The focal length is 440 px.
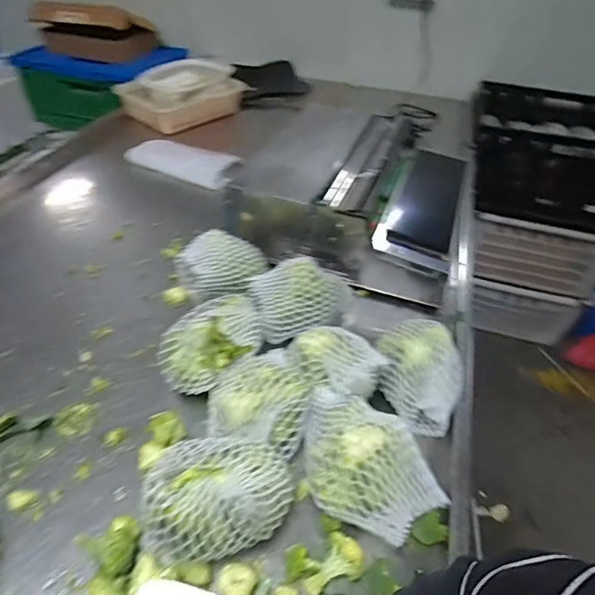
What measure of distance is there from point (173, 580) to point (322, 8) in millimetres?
1944

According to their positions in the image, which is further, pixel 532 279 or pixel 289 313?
pixel 532 279

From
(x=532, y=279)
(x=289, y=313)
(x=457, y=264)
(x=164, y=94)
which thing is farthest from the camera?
(x=532, y=279)

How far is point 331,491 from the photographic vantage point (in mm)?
511

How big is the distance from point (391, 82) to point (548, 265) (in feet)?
2.882

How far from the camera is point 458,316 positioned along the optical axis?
769 mm

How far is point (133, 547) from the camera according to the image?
50.1 cm

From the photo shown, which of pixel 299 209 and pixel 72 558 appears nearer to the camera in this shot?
pixel 72 558

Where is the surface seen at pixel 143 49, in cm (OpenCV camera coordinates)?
(-56.7, -90.9, 161.3)

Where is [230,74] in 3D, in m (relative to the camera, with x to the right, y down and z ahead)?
(-0.211, -0.705, 1.387)

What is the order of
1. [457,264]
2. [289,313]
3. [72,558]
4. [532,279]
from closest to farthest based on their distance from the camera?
[72,558]
[289,313]
[457,264]
[532,279]

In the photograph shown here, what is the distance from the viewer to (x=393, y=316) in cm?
82.8

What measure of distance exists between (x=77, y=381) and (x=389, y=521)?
49.2cm

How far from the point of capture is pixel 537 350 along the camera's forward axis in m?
1.769

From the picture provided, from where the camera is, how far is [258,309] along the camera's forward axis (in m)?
0.714

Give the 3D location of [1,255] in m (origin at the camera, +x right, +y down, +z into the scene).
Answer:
(-0.570, -0.081, 0.844)

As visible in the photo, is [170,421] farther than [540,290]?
No

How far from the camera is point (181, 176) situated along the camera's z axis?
1109mm

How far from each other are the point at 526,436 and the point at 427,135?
1119mm

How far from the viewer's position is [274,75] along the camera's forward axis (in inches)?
64.64

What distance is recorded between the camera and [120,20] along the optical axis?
4.980 feet

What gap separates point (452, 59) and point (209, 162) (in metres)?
0.892

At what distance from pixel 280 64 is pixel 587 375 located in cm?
165.4
